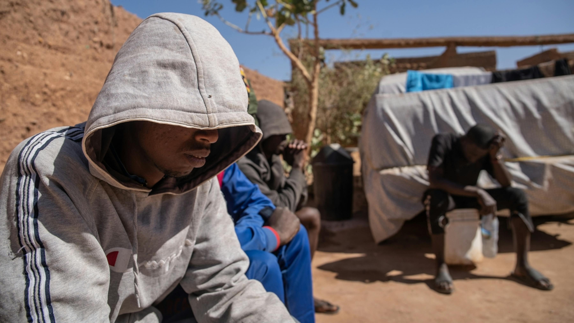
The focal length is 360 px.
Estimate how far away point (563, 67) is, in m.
4.316
